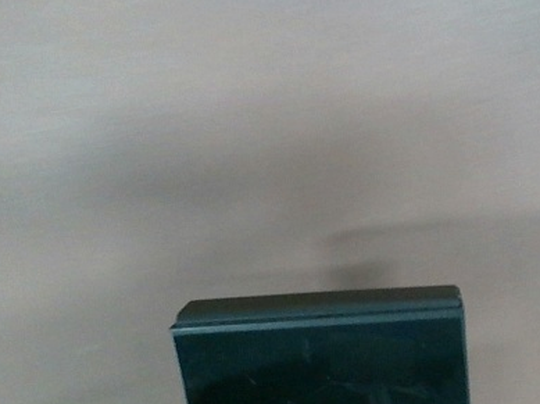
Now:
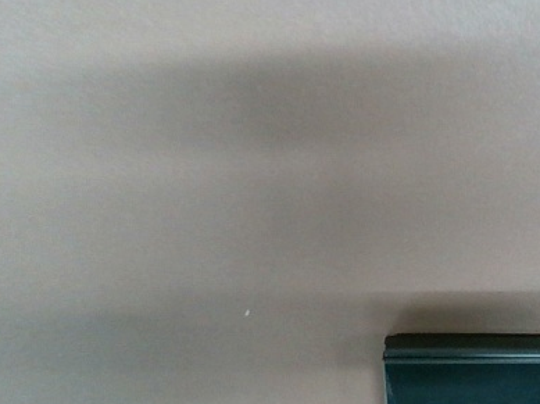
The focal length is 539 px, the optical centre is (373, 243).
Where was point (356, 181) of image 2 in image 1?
out of view
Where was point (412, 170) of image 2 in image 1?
out of view
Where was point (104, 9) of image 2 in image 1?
out of view
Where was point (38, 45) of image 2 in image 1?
out of view
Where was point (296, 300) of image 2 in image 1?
out of view
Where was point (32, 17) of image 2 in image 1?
out of view
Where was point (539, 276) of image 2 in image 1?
out of view
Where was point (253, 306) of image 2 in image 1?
out of view
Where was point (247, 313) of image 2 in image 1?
out of view
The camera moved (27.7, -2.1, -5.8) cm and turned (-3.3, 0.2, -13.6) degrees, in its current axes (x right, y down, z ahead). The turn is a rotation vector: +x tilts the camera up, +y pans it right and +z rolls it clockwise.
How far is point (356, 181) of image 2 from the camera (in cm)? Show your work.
Same point in image 1: out of view, so can't triangulate
Depth by eye: about 20.4 cm
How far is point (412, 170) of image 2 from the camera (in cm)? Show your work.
Same point in image 1: out of view, so can't triangulate
Depth by eye: about 20.0 cm
